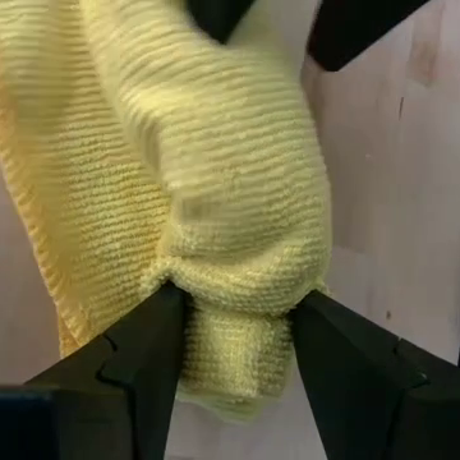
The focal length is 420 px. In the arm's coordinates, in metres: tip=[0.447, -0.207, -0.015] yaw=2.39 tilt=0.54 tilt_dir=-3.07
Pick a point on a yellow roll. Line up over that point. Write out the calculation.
Yellow roll: pixel (234, 335)
Where the gripper would land: (243, 305)
Offset right in the image ≈ -0.009 m
Offset up in the image ≈ -0.005 m
Image right, in the arm's axes = (cos(yaw), sin(yaw)) = (cos(2.39), sin(2.39)) = (-0.731, 0.683)
Image up, in the arm's axes = (-sin(yaw), cos(yaw)) = (-0.683, -0.731)
Move = offset right × image right + offset up × image up = -0.009 × (-0.731, 0.683) + (-0.005) × (-0.683, -0.731) = (0.010, -0.002) m
Target = tip + move = (0.447, -0.207) + (0.010, -0.002) = (0.457, -0.209) m
Distance to move = √(0.010² + (-0.002)²) = 0.010 m
Lined up to begin with (within 0.02 m)? 0.010 < 0.02, so yes
